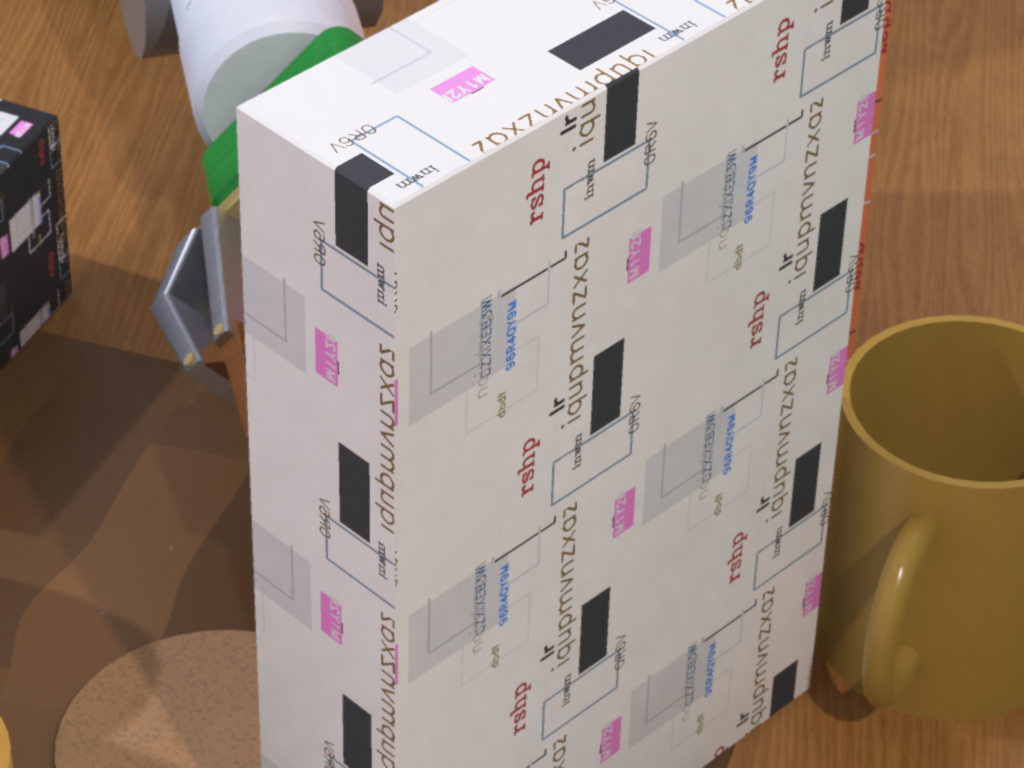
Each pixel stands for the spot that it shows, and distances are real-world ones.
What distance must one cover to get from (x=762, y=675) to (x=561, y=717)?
0.340 feet

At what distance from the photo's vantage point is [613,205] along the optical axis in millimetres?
861

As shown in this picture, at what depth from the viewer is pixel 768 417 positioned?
3.196 feet

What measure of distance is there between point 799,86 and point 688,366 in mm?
86

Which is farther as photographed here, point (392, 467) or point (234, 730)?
point (234, 730)

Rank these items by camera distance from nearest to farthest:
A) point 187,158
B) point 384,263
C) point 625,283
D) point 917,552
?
point 384,263
point 625,283
point 917,552
point 187,158

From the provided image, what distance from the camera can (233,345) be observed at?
1.07 metres

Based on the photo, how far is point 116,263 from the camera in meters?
1.25

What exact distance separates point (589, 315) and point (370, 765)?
14.6 cm

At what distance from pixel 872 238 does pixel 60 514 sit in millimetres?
335

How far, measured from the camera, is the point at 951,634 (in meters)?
1.05

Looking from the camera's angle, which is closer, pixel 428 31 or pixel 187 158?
pixel 428 31

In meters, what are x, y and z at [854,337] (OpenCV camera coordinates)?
(0.120, -0.016, 1.168)

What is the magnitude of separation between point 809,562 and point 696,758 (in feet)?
0.23

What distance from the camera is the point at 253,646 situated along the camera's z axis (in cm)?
108.5

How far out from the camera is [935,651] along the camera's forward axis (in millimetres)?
1053

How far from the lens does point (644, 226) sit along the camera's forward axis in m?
0.88

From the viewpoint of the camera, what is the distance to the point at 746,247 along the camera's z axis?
0.92 m

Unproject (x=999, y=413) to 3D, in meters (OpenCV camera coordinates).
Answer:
(0.160, 0.010, 1.090)

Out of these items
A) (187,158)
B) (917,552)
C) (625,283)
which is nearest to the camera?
(625,283)

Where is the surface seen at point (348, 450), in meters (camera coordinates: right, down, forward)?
(-0.042, 0.017, 0.859)

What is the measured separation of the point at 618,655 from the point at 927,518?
0.362 feet
